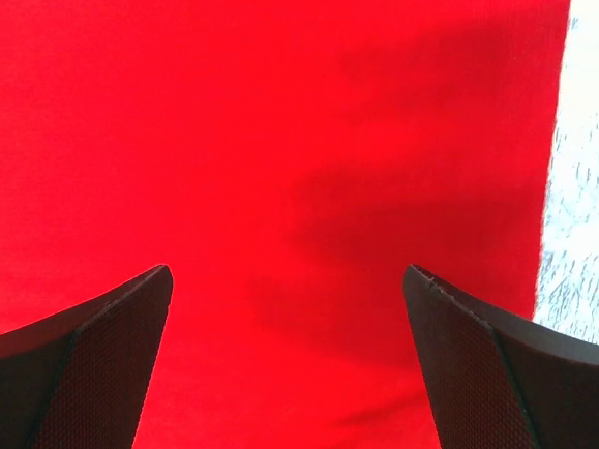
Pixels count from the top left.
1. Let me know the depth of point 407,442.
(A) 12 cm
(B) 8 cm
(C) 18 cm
C
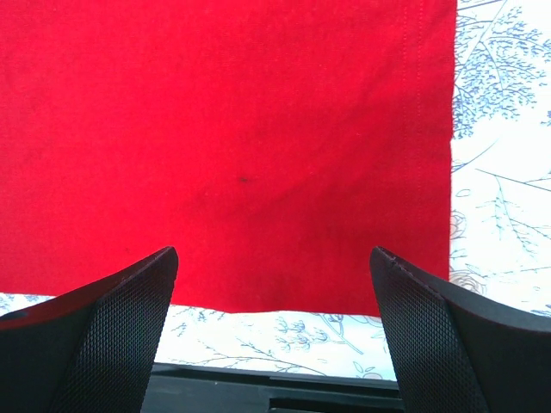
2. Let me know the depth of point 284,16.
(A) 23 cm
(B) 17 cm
B
